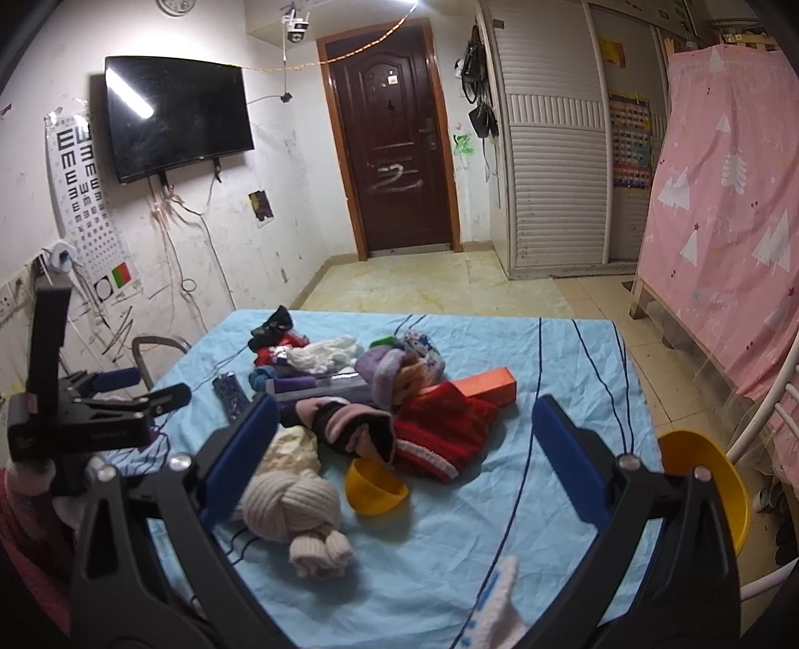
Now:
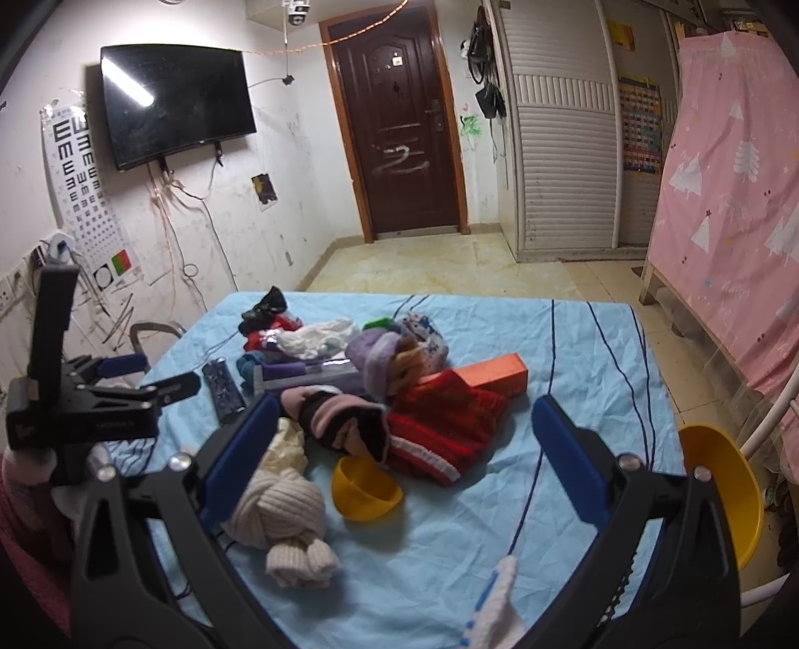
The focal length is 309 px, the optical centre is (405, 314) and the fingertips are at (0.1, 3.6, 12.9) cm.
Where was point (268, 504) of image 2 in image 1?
[291, 499]
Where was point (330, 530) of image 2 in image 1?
[344, 525]
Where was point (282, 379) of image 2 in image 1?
[294, 391]
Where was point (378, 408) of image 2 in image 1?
[386, 415]
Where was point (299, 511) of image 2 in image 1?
[319, 505]
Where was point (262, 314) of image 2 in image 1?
[271, 331]
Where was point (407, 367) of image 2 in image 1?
[410, 380]
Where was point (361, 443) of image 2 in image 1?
[371, 446]
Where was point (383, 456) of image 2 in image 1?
[390, 457]
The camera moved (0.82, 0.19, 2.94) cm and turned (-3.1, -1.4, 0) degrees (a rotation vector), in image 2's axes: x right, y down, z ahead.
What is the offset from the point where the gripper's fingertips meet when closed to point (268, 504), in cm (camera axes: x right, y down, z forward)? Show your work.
Match in image 1: (291, 499)
Lens distortion: too large to triangulate
Estimated depth: about 12.1 cm
Right of the camera: about -6.8 cm
Down from the camera: about 9.5 cm
Offset = (right, down, depth) - fingertips = (-6.8, 9.5, 12.1) - (0.1, 3.6, 12.9) = (-6.9, 5.9, -0.8) cm
Between the fingers? no
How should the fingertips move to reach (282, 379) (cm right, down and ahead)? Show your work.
Match in image 1: (294, 391)
Lens distortion: small
With the camera's turn undone = (294, 391) rotated by (3.1, 1.4, 0) degrees = (304, 373)
Disparity in x = 304 - 282 = 22 px
Pixels from centre = 304 - 405 = -101 px
Depth = (focal length * move right - pixels from centre * move ahead) / disparity = (309 * 0.82 - (-101) * 2.94) / 22 = (253.38 - (-296.94)) / 22 = 550.32 / 22 = 25.0 cm
Right of the camera: about -10.7 cm
Down from the camera: about 5.7 cm
Offset = (right, down, depth) - fingertips = (-10.7, 5.7, 25.0) - (0.1, 3.6, 12.9) = (-10.8, 2.1, 12.1) cm
Between the fingers? no
